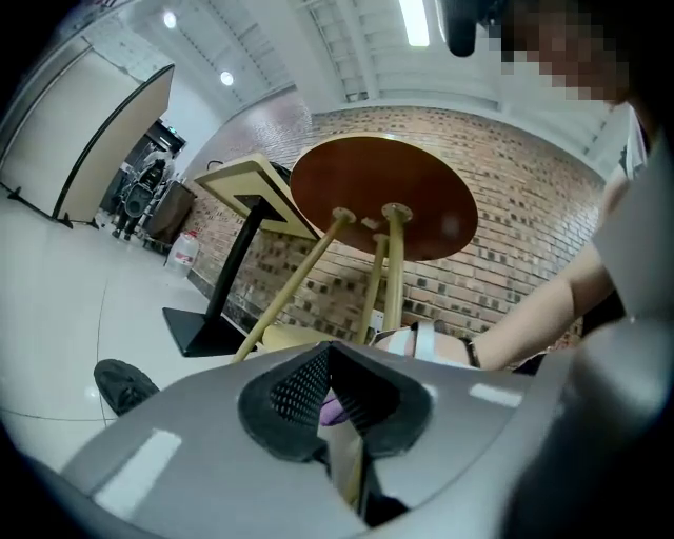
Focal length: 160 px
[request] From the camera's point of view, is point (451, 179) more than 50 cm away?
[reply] no
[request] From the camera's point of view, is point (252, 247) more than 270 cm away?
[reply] no
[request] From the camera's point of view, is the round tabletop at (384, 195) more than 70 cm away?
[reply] no
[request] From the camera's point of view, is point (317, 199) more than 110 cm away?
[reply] no
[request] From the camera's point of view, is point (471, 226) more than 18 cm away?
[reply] yes
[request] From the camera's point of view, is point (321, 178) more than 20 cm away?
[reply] yes
